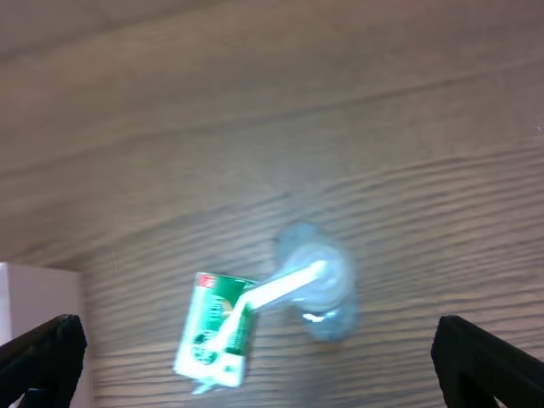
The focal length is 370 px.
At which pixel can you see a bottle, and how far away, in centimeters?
[326, 286], 18.4 centimeters

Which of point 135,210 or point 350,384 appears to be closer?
point 350,384

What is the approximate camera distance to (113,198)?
37.5cm

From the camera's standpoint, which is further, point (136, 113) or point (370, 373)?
point (136, 113)

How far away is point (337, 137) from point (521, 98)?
7.26 inches

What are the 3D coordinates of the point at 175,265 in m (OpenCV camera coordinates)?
(-0.094, 0.060, 0.353)

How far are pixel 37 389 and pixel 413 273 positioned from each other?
0.314m

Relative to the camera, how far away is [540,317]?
32.0 cm

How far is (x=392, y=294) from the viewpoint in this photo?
333 mm

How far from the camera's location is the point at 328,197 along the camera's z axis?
360 mm

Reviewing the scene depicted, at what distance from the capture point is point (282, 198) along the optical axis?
363 mm

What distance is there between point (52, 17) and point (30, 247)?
28.9 cm

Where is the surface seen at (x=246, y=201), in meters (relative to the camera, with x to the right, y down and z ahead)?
(-0.026, -0.003, 0.365)

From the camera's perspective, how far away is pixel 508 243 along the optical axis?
337 millimetres

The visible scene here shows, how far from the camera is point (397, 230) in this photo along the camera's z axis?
0.347 meters

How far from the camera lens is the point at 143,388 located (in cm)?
32.6

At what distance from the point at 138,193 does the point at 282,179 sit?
0.150 metres

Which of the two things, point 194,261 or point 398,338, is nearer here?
point 398,338
